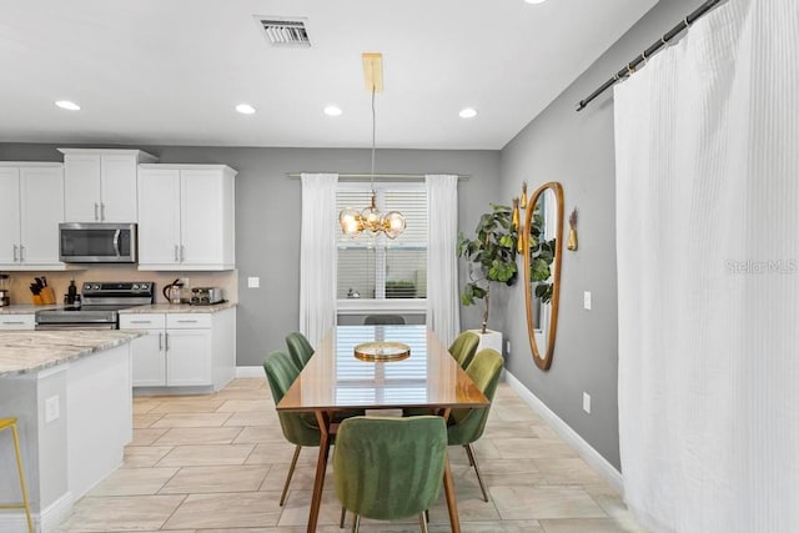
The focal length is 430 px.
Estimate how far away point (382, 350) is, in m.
2.73
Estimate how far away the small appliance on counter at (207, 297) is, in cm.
464.8
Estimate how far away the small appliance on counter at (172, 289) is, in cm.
479.3
